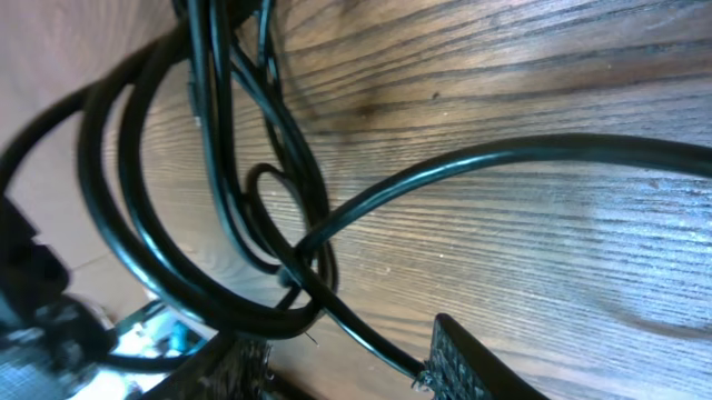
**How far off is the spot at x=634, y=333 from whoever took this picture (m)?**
0.131

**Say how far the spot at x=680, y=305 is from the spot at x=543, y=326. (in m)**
0.051

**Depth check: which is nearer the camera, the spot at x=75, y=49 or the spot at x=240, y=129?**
spot at x=240, y=129

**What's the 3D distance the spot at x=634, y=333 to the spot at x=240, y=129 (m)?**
0.229

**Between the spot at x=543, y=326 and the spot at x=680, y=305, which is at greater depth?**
spot at x=543, y=326

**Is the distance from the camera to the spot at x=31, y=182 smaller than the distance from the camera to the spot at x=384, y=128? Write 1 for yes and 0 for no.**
0

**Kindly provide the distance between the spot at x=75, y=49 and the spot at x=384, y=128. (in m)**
0.405

